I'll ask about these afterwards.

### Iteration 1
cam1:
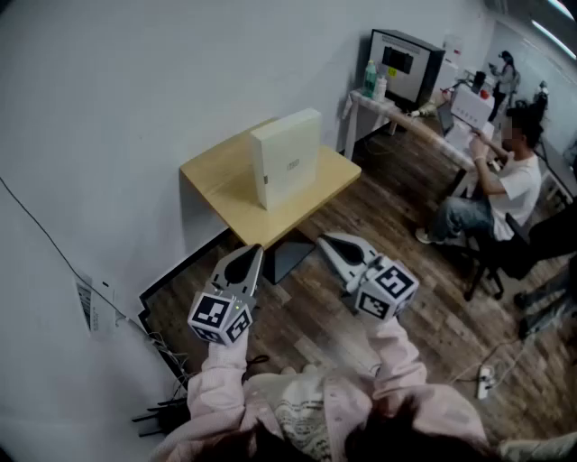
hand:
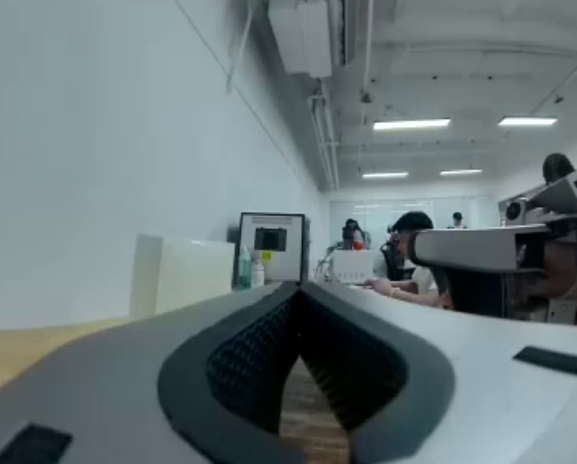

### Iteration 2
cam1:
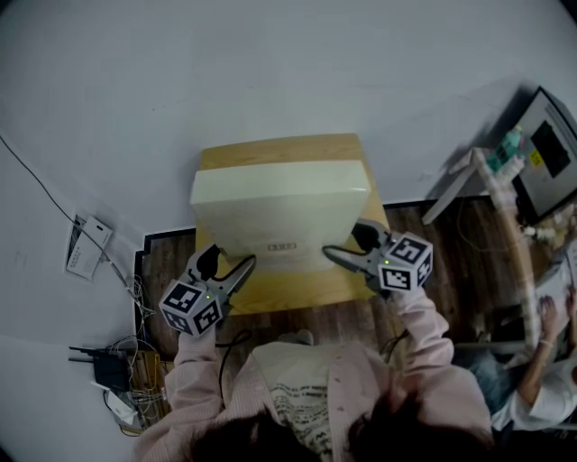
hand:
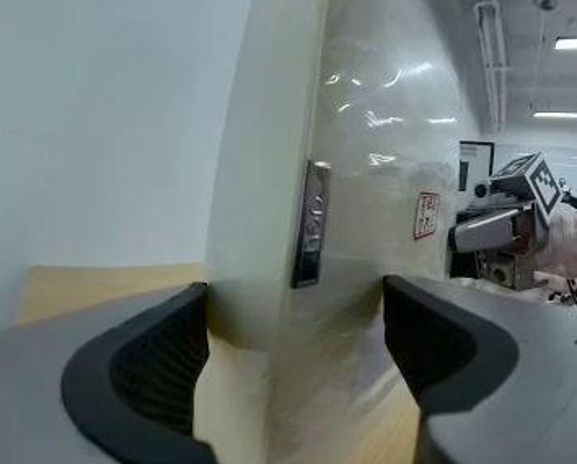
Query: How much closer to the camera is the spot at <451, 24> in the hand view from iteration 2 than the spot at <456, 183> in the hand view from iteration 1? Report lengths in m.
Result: 3.34 m
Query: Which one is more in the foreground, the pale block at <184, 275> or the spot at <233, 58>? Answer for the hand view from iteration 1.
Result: the pale block at <184, 275>
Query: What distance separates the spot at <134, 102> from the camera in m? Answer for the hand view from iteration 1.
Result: about 0.75 m
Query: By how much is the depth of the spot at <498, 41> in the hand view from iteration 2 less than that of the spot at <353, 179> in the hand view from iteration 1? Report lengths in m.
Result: 3.97 m
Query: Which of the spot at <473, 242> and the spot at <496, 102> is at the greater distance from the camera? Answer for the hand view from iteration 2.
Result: the spot at <496, 102>
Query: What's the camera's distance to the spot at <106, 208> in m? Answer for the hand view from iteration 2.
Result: about 0.44 m
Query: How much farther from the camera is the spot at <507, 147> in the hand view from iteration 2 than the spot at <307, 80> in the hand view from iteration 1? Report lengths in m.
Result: 0.77 m
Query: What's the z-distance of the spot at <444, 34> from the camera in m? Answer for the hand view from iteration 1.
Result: about 1.87 m
